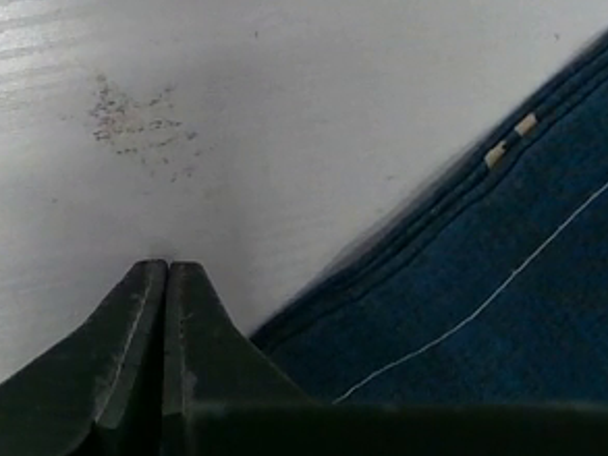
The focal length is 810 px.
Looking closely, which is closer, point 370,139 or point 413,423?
point 413,423

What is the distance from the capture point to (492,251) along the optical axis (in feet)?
0.510

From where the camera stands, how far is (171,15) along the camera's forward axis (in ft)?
0.436

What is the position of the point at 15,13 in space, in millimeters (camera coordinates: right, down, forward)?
(-47, -35, 127)

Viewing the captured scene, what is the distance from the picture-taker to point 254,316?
0.498 feet

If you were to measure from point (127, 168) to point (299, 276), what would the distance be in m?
0.038

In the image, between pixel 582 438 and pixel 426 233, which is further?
pixel 426 233

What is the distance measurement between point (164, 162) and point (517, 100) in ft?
0.212

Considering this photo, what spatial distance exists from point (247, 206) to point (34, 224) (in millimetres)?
38

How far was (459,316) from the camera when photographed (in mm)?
158

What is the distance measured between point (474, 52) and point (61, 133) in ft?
0.242

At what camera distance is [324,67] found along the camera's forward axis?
141 mm

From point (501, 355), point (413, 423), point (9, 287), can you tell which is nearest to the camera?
point (413, 423)

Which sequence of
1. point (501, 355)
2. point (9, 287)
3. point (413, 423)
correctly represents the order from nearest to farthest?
1. point (413, 423)
2. point (9, 287)
3. point (501, 355)

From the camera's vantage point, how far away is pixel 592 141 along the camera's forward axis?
0.153 m

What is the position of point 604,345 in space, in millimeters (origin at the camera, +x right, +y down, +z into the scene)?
(58, 23, 168)

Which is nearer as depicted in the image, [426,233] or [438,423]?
[438,423]

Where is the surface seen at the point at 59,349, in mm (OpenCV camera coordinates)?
(-30, 15, 97)

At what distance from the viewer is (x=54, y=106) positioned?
13.3 centimetres

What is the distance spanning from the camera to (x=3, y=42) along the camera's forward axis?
5.03 inches

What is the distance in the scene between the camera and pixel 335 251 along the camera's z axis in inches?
5.97
